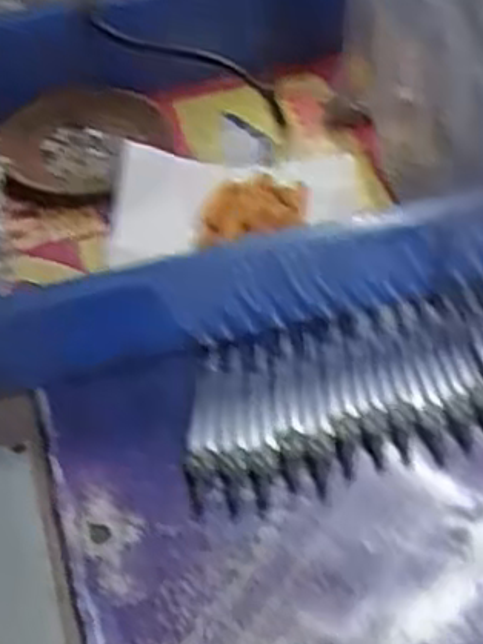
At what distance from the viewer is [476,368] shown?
1.800 ft

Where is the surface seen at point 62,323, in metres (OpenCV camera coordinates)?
(-0.092, 0.002, 0.541)

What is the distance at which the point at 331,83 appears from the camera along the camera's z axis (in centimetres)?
73.7

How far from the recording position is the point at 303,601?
18.54 inches

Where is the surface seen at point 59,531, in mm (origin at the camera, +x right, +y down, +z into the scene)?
(-90, 104, 507)

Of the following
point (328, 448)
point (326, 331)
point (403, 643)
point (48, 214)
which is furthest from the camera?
point (48, 214)

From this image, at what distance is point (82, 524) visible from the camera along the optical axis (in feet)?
1.665

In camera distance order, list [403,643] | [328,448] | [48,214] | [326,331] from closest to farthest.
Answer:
[403,643]
[328,448]
[326,331]
[48,214]

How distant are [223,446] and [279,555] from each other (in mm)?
66

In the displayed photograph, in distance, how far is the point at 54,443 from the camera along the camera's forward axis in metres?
0.544

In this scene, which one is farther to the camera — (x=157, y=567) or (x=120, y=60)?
(x=120, y=60)

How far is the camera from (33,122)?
722mm

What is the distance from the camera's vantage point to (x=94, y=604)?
0.477 metres

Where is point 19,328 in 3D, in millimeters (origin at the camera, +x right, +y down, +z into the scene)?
(-114, 4, 542)

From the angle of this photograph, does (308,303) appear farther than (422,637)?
Yes

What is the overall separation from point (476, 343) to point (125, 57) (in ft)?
0.975

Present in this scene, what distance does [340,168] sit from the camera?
26.21 inches

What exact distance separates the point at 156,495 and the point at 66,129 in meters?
0.292

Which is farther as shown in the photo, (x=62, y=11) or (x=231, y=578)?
(x=62, y=11)

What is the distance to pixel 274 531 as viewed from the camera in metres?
0.500

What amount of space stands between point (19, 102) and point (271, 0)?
19.0 cm

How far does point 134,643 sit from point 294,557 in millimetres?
86

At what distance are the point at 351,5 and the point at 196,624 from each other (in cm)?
41.1
